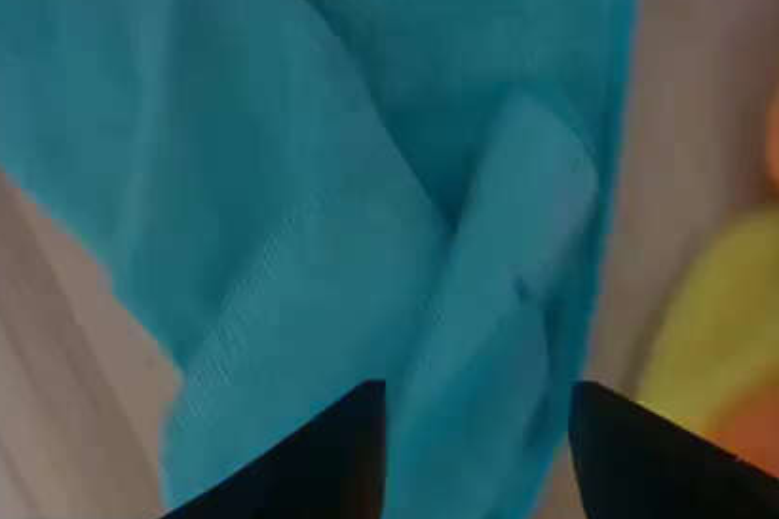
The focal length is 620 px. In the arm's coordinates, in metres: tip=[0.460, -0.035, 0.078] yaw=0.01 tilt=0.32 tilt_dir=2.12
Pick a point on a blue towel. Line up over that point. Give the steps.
Blue towel: at (310, 134)
Spot straight below the gripper: (509, 364)
Gap right in the picture: about -0.053 m
Gap up in the picture: about 0.061 m
Picture right, in the arm's axes = (cos(yaw), sin(yaw)) = (cos(0.01), sin(0.01)) = (1.000, 0.010)
Picture up, in the arm's axes = (-sin(yaw), cos(yaw)) = (-0.010, 1.000)
Move = gap right * picture right + gap up * picture up = -0.053 * (1.000, 0.010) + 0.061 * (-0.010, 1.000) = (-0.054, 0.060) m
Goal = tip + move = (0.460, -0.035) + (-0.054, 0.060) = (0.406, 0.025) m
Distance to move = sqrt((-0.054)^2 + 0.060^2) = 0.081 m
Already lined up (within 0.02 m)? 0.081 >= 0.02, so no
